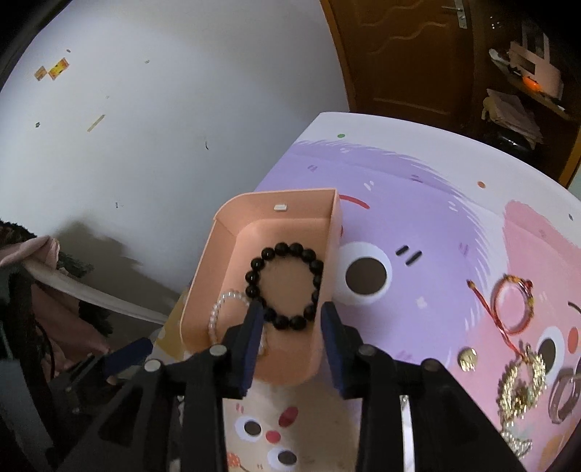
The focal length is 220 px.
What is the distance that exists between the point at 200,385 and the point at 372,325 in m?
0.161

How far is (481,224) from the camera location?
0.184 m

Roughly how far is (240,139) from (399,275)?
0.826 m

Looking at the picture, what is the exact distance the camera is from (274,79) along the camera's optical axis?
2.524 ft

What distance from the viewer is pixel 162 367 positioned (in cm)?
6.4

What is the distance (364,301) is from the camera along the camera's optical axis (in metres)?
0.194

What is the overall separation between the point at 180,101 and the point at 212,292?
668 millimetres

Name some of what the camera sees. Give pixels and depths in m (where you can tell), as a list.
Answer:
- peach tray [203, 287]: 0.216 m
- ring [563, 395]
- gold coin charm [468, 358]
- red string bracelet [511, 305]
- black bead bracelet [316, 268]
- white pearl bracelet [215, 312]

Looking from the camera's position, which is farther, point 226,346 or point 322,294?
point 322,294

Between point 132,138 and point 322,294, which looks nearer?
point 322,294

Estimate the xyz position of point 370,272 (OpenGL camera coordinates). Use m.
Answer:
(0.078, -0.021, -0.205)

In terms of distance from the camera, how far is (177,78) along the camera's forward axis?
1.573 feet

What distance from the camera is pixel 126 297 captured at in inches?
25.28

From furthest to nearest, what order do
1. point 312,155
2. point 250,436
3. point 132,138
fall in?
1. point 132,138
2. point 312,155
3. point 250,436

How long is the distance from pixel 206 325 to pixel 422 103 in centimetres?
158.1

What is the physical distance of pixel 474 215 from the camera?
0.192 m

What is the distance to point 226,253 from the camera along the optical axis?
253 mm

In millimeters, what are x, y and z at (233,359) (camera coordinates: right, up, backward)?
(-21, -41, -74)
